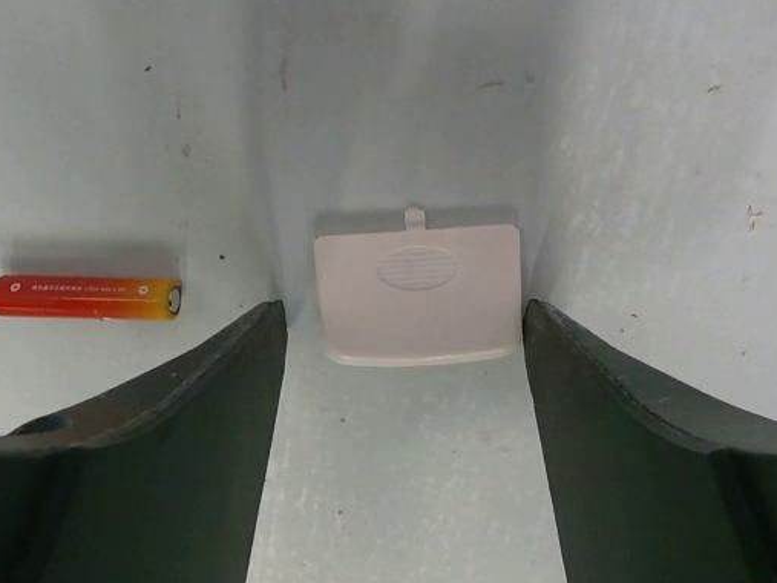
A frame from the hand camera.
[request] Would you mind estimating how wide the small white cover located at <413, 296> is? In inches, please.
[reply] 2.0
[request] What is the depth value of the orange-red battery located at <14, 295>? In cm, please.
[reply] 14.2
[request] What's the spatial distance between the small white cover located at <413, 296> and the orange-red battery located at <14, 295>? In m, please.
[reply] 0.096
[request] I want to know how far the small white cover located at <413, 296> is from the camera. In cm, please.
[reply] 14.9
